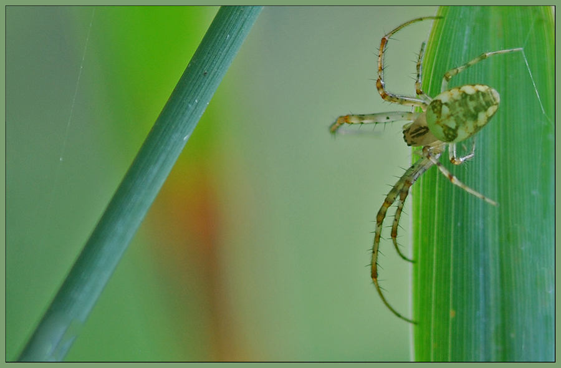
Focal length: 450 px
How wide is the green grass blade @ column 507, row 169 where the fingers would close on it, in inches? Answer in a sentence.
A grasp on the green grass blade @ column 507, row 169 requires a jaw opening of about 0.4 in.
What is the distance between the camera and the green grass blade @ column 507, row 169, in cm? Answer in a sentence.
Along the camera's viewing axis, the green grass blade @ column 507, row 169 is 3.4 cm out.
